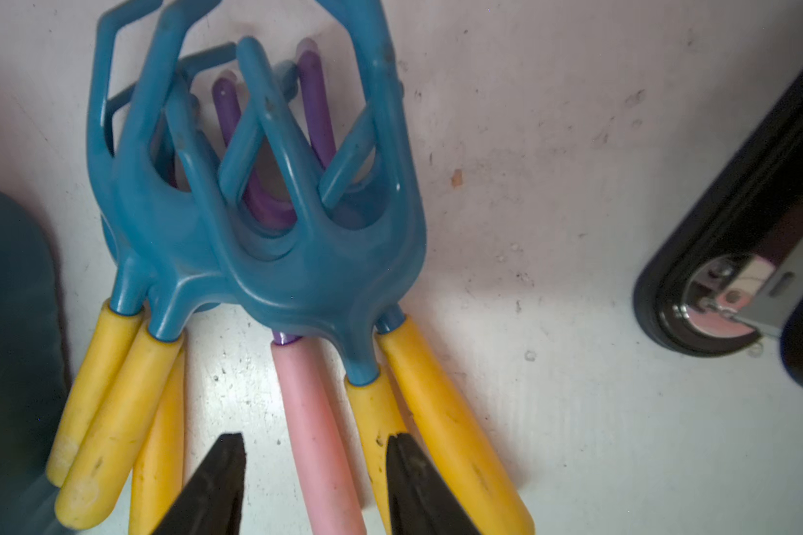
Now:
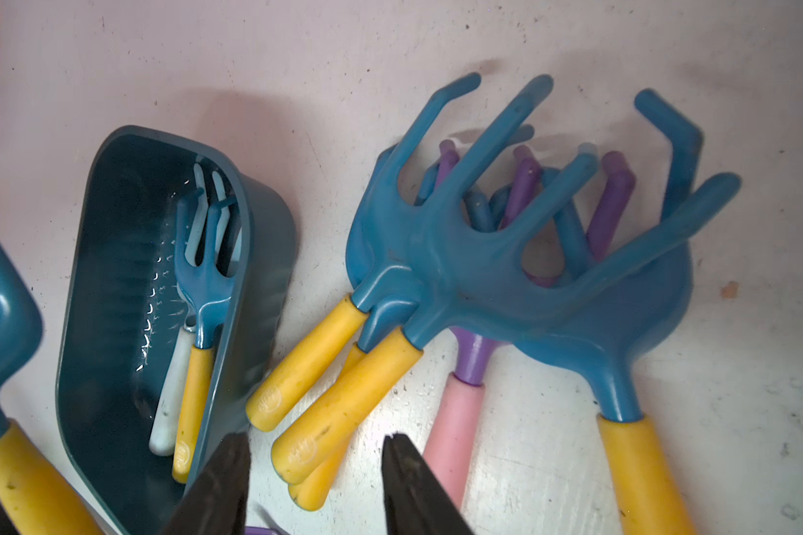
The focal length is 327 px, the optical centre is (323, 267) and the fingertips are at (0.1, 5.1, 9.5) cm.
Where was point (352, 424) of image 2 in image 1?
[128, 444]
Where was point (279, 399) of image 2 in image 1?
[74, 448]
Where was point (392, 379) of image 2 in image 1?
[155, 382]
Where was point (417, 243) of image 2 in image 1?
[130, 224]
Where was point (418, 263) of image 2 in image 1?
[141, 246]
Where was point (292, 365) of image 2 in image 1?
[74, 404]
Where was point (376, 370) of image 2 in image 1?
[132, 381]
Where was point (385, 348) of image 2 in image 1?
[133, 353]
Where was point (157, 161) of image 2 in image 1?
out of view
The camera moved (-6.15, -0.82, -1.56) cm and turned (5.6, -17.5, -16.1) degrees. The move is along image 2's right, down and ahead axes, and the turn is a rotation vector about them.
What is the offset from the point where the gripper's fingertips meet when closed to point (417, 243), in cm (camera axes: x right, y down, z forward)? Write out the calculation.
Same point in image 1: (130, 224)
Lens distortion: small
With the camera's turn undone = (130, 224) rotated by (-5.6, 17.5, 16.1) degrees = (260, 227)
Shift in x = 260 - 417 = -157 px
Pixels from centre = 260 - 323 = -63 px
Depth = (focal length * move right - pixels from centre * move ahead) / shift = (327 * (-6.15) - (-63) * (-1.56)) / (-157) = (-2011.05 - 98.28) / (-157) = -2109.33 / (-157) = 13.4 cm
Right of the camera = (x - centre x) * depth / focal length = (417 - 323) * 13.4 / 327 = 3.9 cm
Down from the camera = (y - centre y) * depth / focal length = (243 - 267) * 13.4 / 327 = -1.0 cm
From the fingertips = (right, down, depth) - fingertips = (3.9, -1.0, 13.4) - (0.1, 5.1, 9.5) = (3.8, -6.1, 3.9) cm
Between the fingers? no
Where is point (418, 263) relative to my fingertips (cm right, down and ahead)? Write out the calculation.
Same point in image 1: (141, 246)
Lens distortion: small
With the camera's turn undone = (141, 246) rotated by (-5.6, 17.5, 16.1) degrees = (262, 247)
Shift in x = 262 - 418 = -156 px
Pixels from centre = 262 - 323 = -61 px
Depth = (focal length * move right - pixels from centre * move ahead) / shift = (327 * (-6.15) - (-61) * (-1.56)) / (-156) = (-2011.05 - 95.16) / (-156) = -2106.21 / (-156) = 13.5 cm
Right of the camera = (x - centre x) * depth / focal length = (418 - 323) * 13.5 / 327 = 3.9 cm
Down from the camera = (y - centre y) * depth / focal length = (263 - 267) * 13.5 / 327 = -0.2 cm
From the fingertips = (right, down, depth) - fingertips = (3.9, -0.2, 13.5) - (0.1, 5.1, 9.5) = (3.8, -5.3, 4.0) cm
Between the fingers? no
